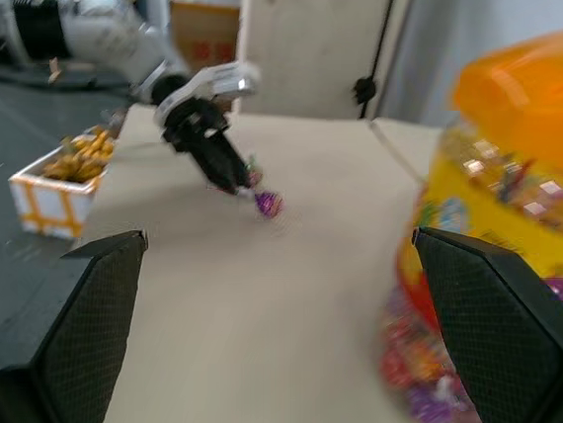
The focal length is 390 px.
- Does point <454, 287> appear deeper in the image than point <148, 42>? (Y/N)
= N
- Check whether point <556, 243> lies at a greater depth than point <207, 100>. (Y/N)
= N
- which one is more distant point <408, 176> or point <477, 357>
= point <408, 176>
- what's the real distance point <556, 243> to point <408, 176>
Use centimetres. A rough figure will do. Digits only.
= 39
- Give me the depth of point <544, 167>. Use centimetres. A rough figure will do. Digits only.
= 15
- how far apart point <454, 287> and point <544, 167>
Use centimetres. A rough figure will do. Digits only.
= 9
